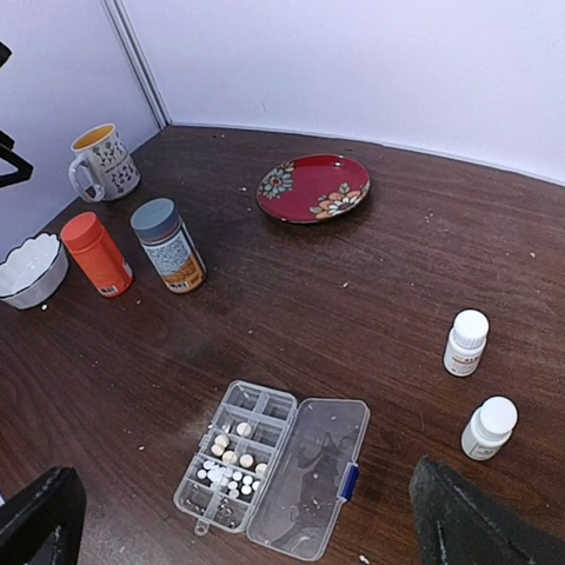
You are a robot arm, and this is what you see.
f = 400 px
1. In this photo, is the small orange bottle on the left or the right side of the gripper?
left
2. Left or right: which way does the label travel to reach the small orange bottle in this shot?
left
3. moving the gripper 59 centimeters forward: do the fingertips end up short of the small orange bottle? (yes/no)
no
